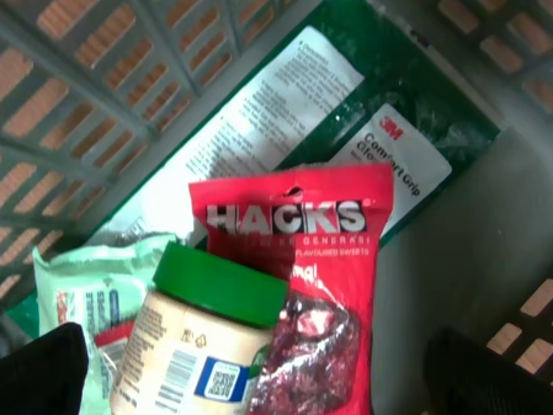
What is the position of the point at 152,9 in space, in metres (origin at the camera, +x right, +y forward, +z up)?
(-0.048, 0.149, 0.076)

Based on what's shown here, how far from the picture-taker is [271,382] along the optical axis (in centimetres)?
22.8

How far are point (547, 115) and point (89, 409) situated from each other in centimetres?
32.5

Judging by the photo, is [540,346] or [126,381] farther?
[540,346]

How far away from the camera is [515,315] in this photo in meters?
0.25

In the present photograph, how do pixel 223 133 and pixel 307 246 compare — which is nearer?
pixel 307 246

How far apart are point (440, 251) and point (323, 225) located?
91 mm

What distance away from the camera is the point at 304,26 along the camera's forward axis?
0.838ft

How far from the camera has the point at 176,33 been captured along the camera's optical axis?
17.4 centimetres

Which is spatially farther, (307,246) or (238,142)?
(238,142)

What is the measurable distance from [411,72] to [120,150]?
0.19m

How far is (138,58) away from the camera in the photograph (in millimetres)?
165

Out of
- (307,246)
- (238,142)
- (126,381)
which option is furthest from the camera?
(238,142)

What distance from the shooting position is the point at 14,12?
10.3 centimetres

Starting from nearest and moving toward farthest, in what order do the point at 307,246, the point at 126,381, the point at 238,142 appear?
1. the point at 126,381
2. the point at 307,246
3. the point at 238,142

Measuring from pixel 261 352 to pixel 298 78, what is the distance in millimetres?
165

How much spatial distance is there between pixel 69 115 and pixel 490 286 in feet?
0.85

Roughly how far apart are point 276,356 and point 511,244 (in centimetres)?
16.6

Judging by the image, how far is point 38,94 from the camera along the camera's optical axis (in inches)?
5.26

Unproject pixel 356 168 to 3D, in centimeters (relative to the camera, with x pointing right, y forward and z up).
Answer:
(4.5, 22.9, 2.2)

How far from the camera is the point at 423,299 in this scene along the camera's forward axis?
0.860 ft

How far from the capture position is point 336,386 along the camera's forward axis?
22.9 centimetres

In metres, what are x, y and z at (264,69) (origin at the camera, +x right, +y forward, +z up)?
(-0.008, 0.254, 0.088)
